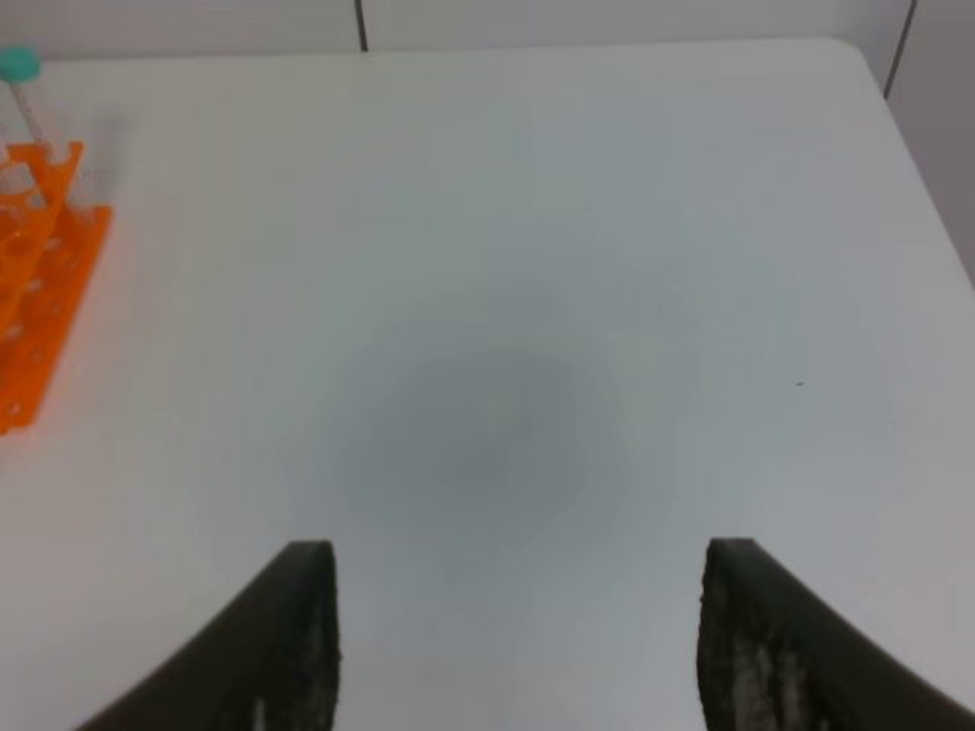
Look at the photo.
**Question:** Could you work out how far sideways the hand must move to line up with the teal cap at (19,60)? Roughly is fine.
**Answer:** Approximately 0.22 metres left.

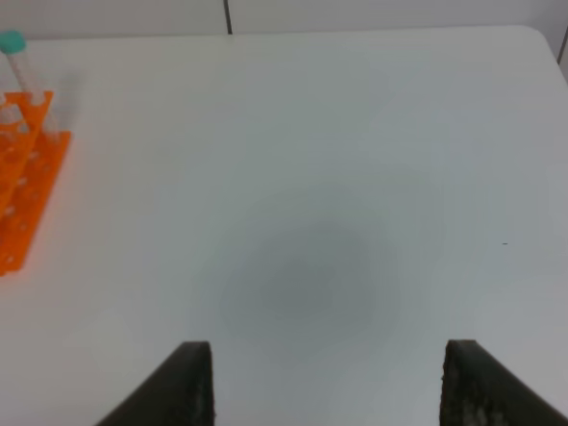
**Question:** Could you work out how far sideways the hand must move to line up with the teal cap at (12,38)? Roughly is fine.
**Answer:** Approximately 0.22 metres left.

